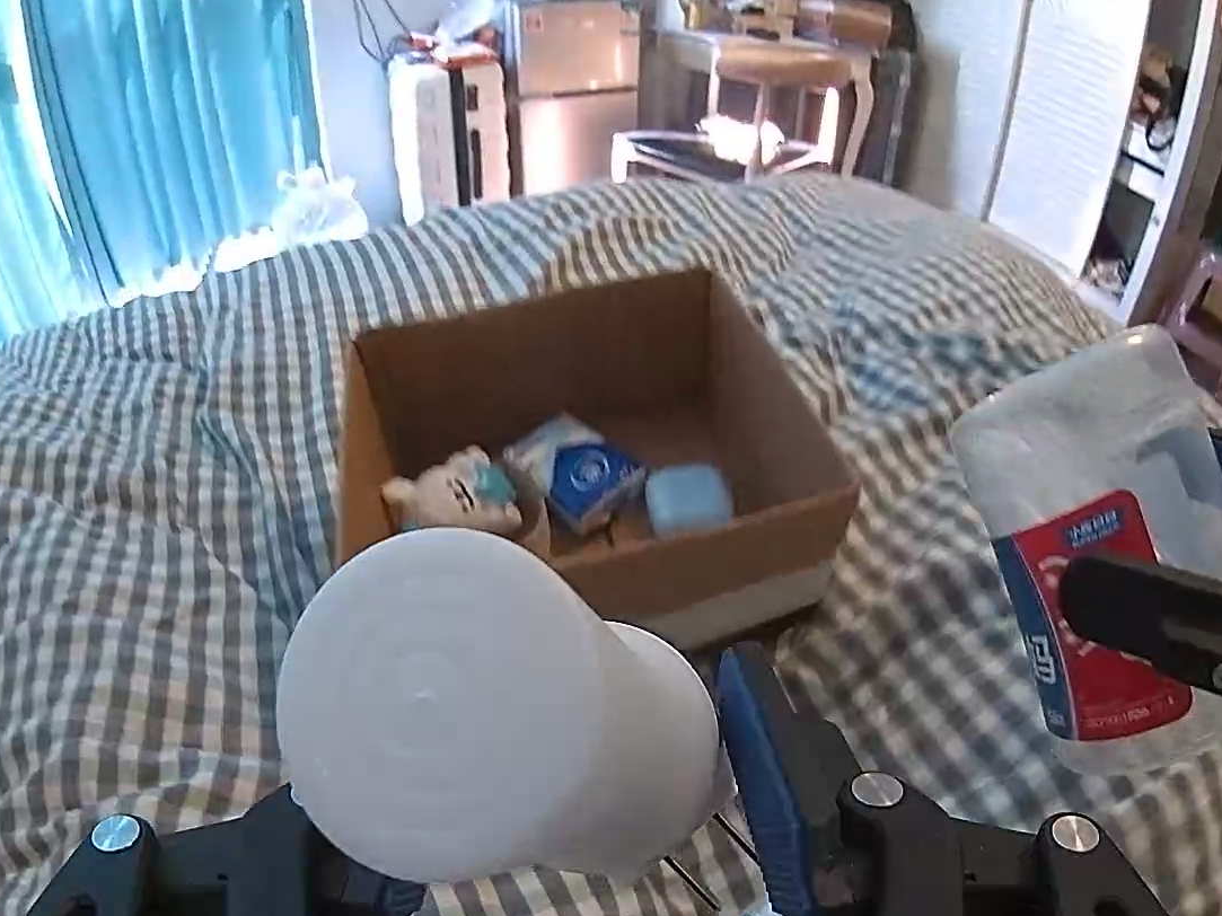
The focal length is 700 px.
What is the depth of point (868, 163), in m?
2.421
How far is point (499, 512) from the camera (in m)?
0.373
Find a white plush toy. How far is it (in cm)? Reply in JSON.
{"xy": [472, 492], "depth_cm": 36.4}
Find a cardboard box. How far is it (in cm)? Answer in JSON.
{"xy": [666, 366], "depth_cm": 44.3}
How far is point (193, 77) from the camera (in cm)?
164.4
